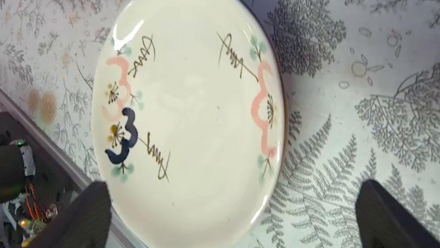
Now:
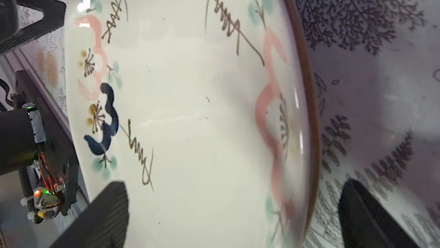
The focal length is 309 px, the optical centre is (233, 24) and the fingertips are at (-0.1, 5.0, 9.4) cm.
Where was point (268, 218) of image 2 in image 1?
[259, 166]
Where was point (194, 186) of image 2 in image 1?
[204, 169]
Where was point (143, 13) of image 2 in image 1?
[169, 55]
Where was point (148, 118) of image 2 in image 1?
[167, 128]
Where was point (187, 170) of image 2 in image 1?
[199, 159]
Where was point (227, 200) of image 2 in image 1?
[230, 170]
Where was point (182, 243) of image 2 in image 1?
[195, 210]
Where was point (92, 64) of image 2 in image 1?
[116, 93]
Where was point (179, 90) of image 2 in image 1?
[195, 105]
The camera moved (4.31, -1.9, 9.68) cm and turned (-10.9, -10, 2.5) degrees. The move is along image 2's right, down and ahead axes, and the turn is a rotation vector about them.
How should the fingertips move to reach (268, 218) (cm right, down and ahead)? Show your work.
Same point in image 1: (259, 166)
Lens distortion: small
Corrected for the turn = (259, 166) rotated by (10.9, 10, -2.5) degrees = (316, 101)
Parallax in y = 101 - 218 = -117 px
Pixels from centre = 101 - 24 = 77 px
Depth = (focal length * move down - pixels from centre * move ahead) / parallax = (309 * (-1.9) - 77 * 9.68) / (-117) = (-587.1 - 745.36) / (-117) = -1332.46 / (-117) = 11.4 cm
Right of the camera ~ 1.3 cm
Down from the camera ~ 6.7 cm
Offset = (right, down, depth) - fingertips = (1.3, 6.7, 11.4) - (-0.1, 5.0, 9.4) = (1.4, 1.7, 2.0) cm
If I closed now, would that point be between the fingertips? no
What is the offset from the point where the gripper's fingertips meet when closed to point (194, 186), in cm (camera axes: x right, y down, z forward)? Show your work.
Same point in image 1: (204, 169)
Lens distortion: small
Corrected for the turn = (204, 169) rotated by (10.9, 10, -2.5) degrees = (263, 102)
Parallax in y = 102 - 186 = -84 px
Pixels from centre = 102 - 24 = 78 px
Depth = (focal length * move down - pixels from centre * move ahead) / parallax = (309 * (-1.9) - 78 * 9.68) / (-84) = (-587.1 - 755.04) / (-84) = -1342.14 / (-84) = 16.0 cm
Right of the camera ~ -2.0 cm
Down from the camera ~ 7.9 cm
Offset = (right, down, depth) - fingertips = (-2.0, 7.9, 16.0) - (-0.1, 5.0, 9.4) = (-1.9, 2.9, 6.6) cm
If I closed now, would that point be between the fingertips? no
